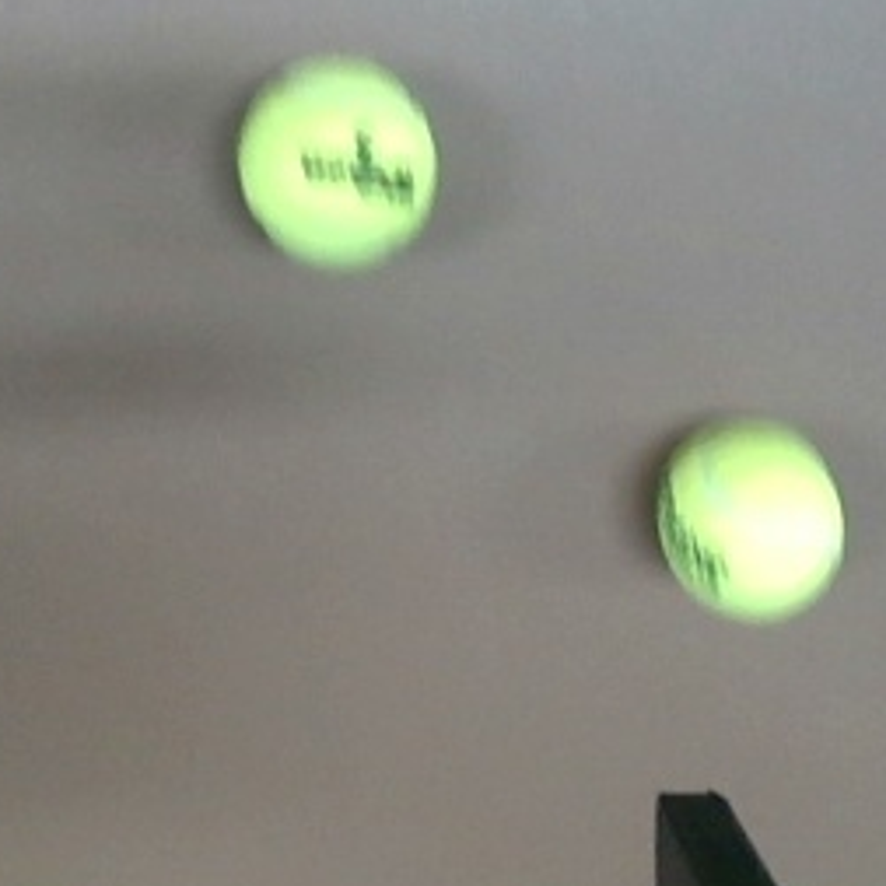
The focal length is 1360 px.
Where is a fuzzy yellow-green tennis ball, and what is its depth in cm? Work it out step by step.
Location: (334, 138)
Opposite edges: (337, 57), (337, 267)
Size in the image = 267 - 57 = 210 px
Real size ≈ 7.2 cm
Distance from the camera = focal length * real size / size in the image = 1360 * 7.2 / 210 = 46.6 cm
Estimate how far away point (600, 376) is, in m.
0.538
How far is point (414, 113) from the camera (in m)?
0.470
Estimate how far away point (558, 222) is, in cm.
52.2
